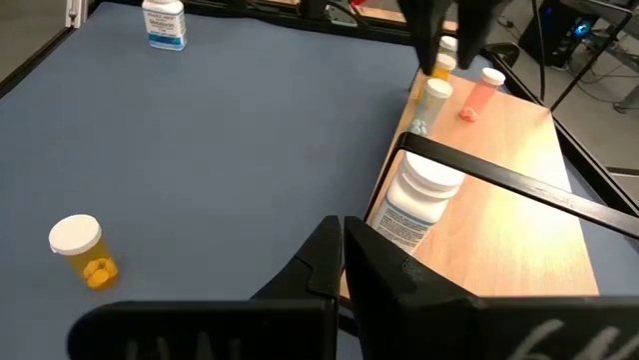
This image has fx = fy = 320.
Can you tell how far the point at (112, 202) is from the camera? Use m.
It's 0.291 metres away.
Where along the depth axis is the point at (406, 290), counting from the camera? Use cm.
Maybe 6.0 centimetres.
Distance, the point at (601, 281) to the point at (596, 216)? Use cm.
About 28.8 centimetres, straight-line.
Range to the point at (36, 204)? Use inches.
I'd estimate 10.9 inches.
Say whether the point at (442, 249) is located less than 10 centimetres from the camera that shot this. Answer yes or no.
no
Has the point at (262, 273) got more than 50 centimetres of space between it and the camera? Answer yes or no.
no
